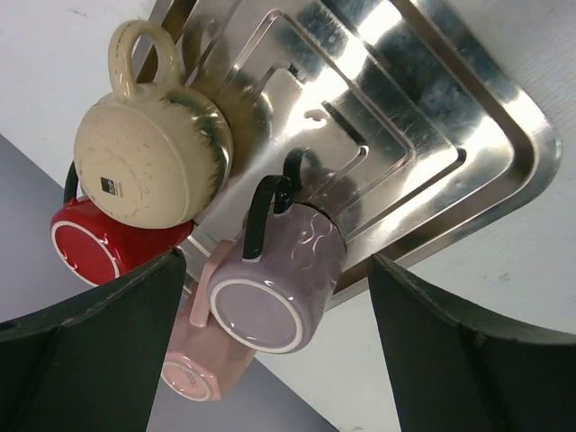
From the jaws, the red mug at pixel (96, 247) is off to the left as seen in the photo.
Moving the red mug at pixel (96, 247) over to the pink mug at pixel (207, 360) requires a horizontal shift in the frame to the right.
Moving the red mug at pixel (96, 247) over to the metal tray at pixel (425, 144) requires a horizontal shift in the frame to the right.
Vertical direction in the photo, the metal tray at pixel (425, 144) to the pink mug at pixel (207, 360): down.
